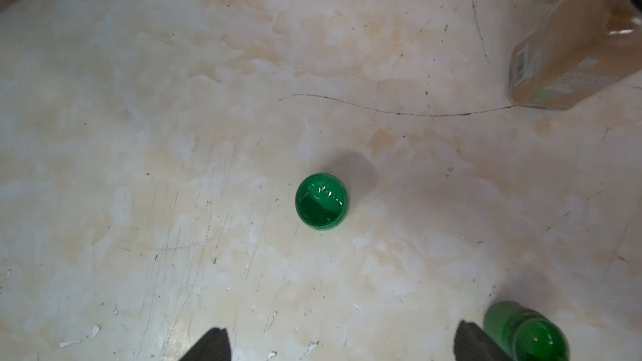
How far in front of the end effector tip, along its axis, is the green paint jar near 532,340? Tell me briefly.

4.4 centimetres in the pointing direction.

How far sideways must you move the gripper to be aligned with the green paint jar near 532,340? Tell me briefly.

10.3 centimetres right or so.

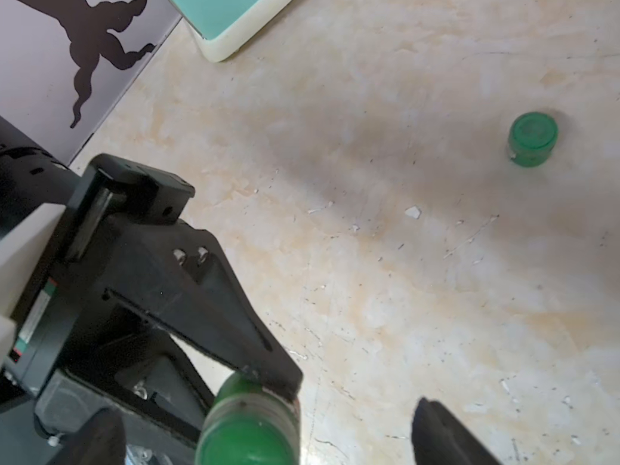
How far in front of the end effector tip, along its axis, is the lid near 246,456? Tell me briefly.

1.4 centimetres in the pointing direction.

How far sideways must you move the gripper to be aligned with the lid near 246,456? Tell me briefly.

0.7 centimetres left or so.

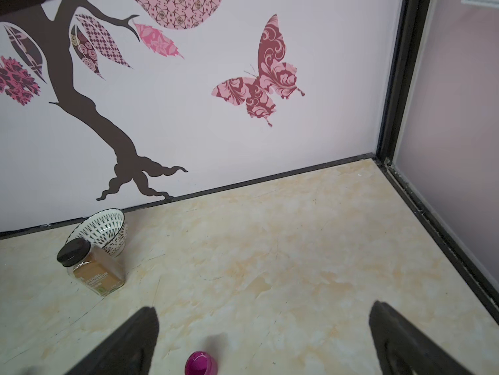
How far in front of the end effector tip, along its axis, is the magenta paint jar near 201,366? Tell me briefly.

9.5 centimetres in the pointing direction.

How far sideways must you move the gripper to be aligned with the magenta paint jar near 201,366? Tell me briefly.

7.9 centimetres left or so.

